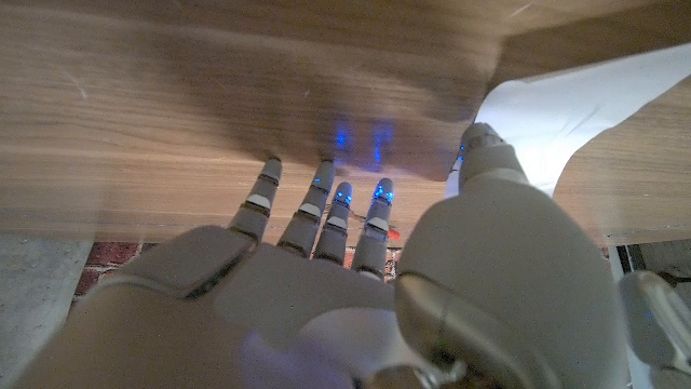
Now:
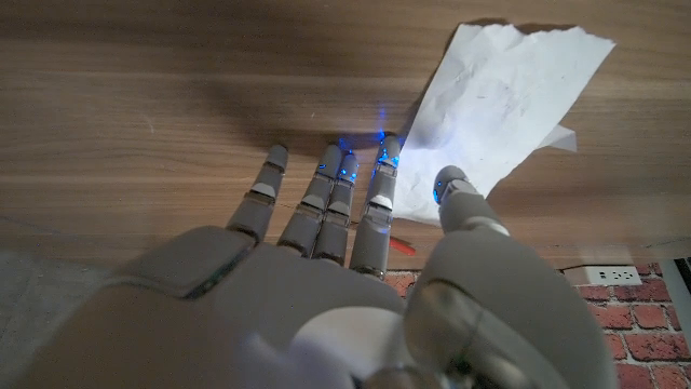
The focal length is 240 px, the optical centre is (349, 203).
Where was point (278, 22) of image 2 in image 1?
out of view
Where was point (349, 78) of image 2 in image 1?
[360, 49]
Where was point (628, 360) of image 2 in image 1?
hidden
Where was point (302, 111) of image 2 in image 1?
[294, 87]
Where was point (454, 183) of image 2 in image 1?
moved
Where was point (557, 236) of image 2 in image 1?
hidden
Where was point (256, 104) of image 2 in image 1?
[231, 72]
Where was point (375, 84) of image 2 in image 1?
[393, 61]
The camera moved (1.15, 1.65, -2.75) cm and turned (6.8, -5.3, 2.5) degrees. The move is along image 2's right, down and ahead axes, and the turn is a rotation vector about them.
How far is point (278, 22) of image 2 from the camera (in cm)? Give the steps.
Match in image 1: out of view, so can't triangulate
Depth by eye ~ 10.3 cm
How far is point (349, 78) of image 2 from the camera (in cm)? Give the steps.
Match in image 1: (360, 49)
Lens distortion: small, but non-square pixels can throw off triangulation
Depth by eye ~ 12.9 cm
